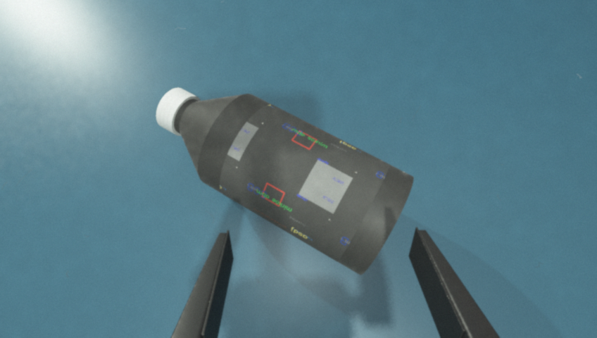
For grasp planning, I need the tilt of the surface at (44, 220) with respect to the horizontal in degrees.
0
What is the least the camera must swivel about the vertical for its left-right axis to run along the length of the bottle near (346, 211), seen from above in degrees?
30
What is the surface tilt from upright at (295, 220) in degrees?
32
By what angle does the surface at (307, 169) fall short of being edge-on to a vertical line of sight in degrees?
85
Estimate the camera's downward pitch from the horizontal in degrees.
70
